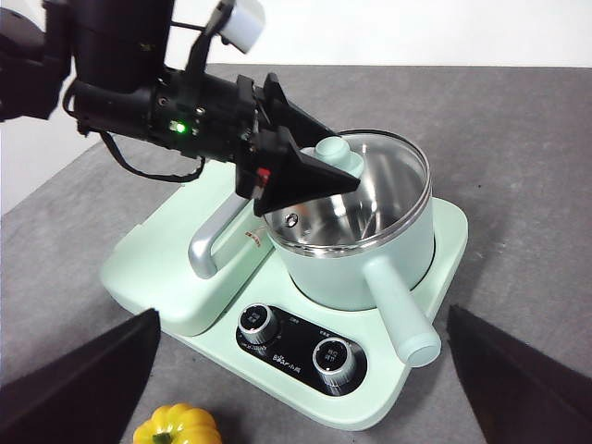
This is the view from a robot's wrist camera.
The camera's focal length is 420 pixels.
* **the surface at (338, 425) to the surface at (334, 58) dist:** 0.728 m.
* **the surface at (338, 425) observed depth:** 0.328 m.
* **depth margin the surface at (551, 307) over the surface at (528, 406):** 0.309 m.
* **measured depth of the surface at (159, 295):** 0.421 m.
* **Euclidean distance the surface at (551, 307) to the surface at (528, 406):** 0.364 m.
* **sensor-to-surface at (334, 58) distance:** 0.861 m.
